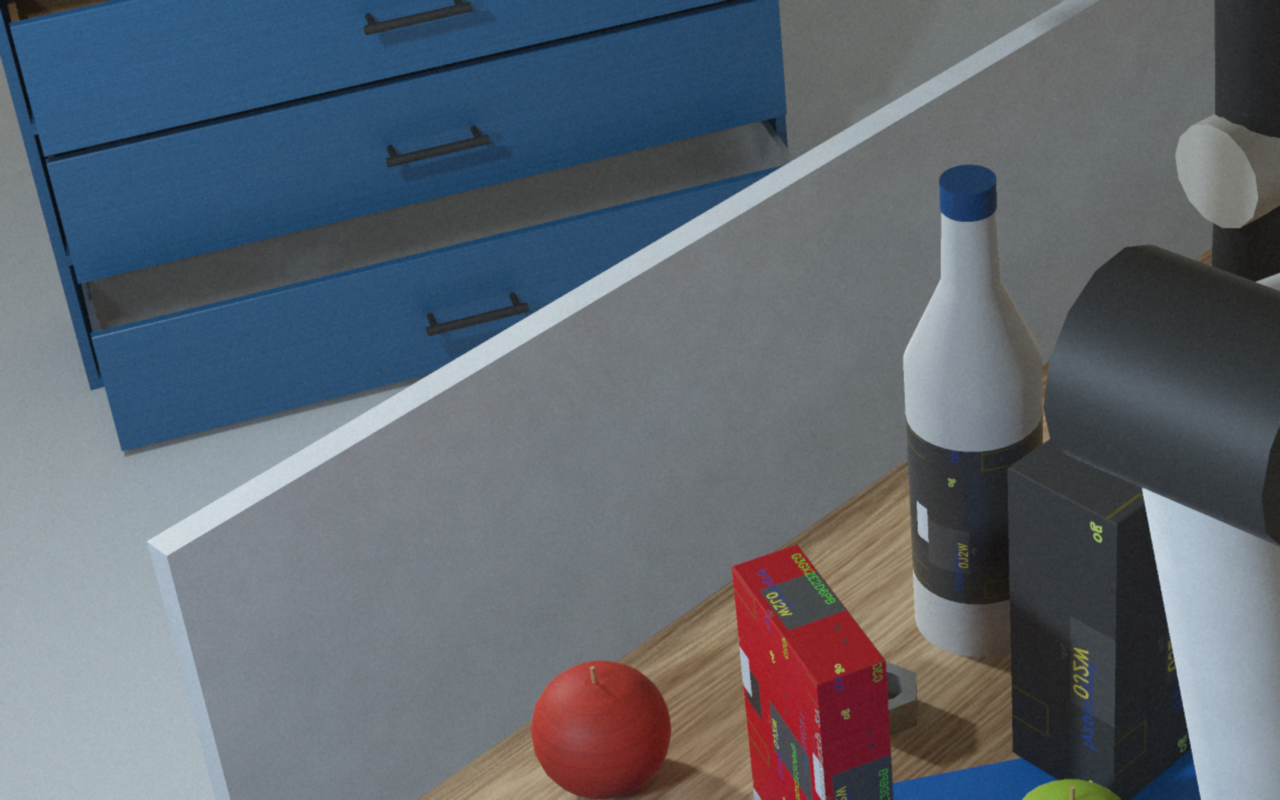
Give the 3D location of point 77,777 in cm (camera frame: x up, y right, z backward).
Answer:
(-36.1, -53.8, -252.0)

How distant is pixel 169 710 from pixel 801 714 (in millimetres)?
1398

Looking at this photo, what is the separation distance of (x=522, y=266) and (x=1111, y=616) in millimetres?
1667

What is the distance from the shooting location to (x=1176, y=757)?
56.75 inches

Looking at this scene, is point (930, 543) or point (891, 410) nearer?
point (930, 543)

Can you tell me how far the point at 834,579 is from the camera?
159.7cm

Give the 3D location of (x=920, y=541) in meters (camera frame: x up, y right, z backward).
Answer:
(-0.081, 0.160, -1.504)

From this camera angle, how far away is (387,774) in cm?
169.8

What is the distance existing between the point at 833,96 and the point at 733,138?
1.102 feet

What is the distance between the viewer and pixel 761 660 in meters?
1.34

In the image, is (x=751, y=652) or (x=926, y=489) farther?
(x=926, y=489)

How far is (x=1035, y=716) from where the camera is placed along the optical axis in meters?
1.43

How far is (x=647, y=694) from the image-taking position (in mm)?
1439

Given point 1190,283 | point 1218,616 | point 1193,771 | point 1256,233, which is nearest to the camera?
point 1190,283

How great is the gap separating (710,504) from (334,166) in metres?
1.19

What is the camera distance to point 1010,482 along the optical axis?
1348 millimetres

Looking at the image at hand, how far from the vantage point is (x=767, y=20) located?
9.726 feet
